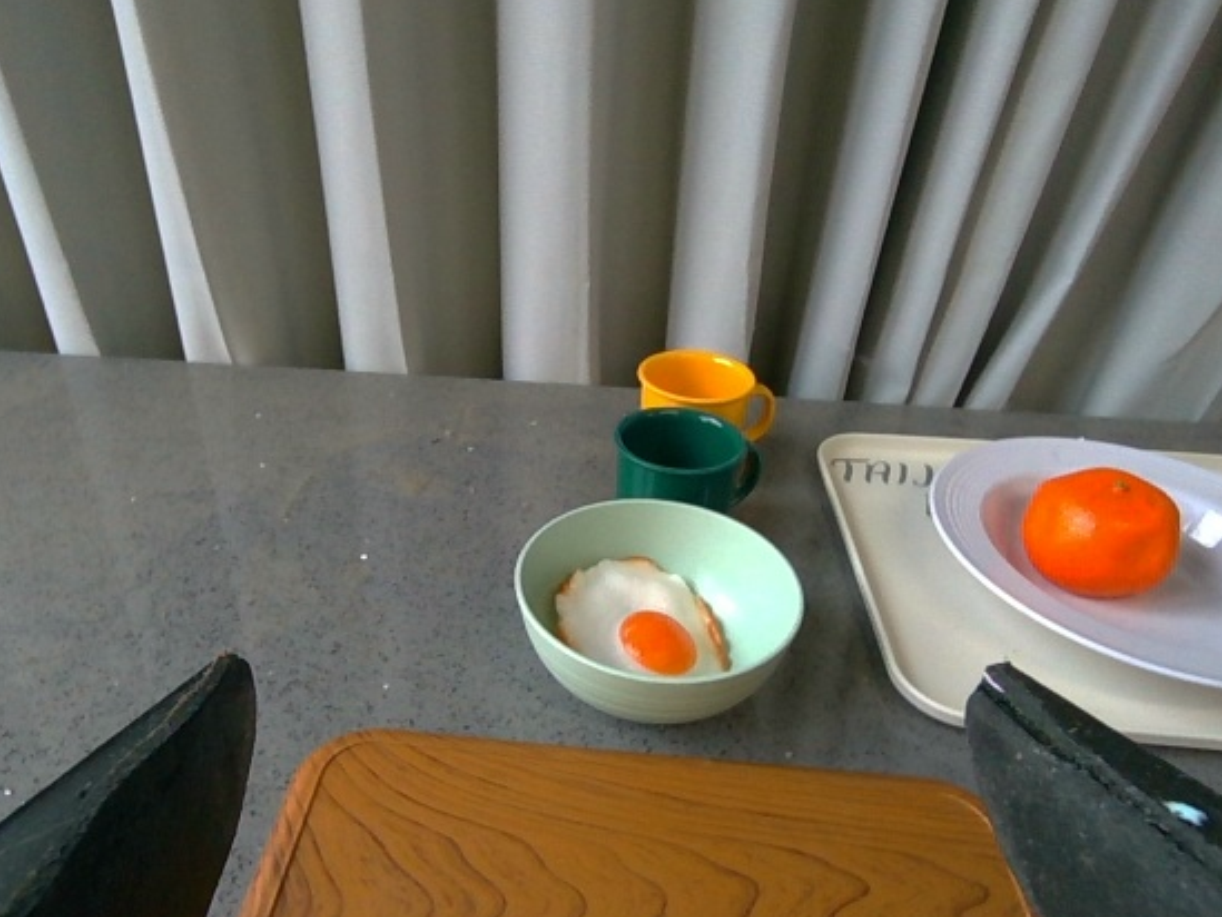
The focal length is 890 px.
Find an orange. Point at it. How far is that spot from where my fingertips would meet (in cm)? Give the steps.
Where the fingertips would meet: pixel (601, 687), depth: about 10.2 cm
Orange: pixel (1100, 533), depth: about 44.9 cm
Ahead = object depth - fingertip depth = 44.9 - 10.2 = 34.7 cm
Right of the fingertips: about 28.5 cm
Down from the fingertips: about -0.5 cm
Straight-line distance = sqrt(ahead^2 + right^2 + down^2) = sqrt(34.7^2 + 28.5^2 + (-0.5)^2) = 44.9 cm
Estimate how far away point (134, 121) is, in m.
0.652
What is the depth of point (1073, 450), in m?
0.565
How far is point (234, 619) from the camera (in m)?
0.461
